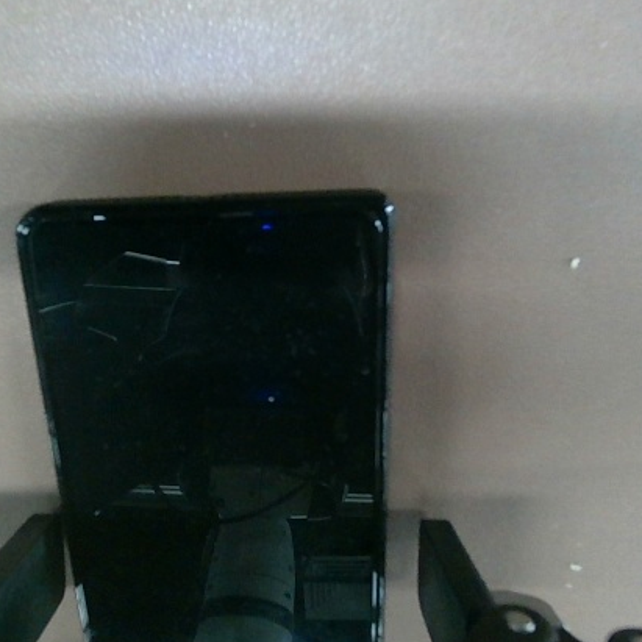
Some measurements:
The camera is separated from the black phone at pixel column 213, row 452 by 12 cm.
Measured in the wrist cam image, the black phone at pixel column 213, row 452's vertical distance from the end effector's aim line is 4 cm up.
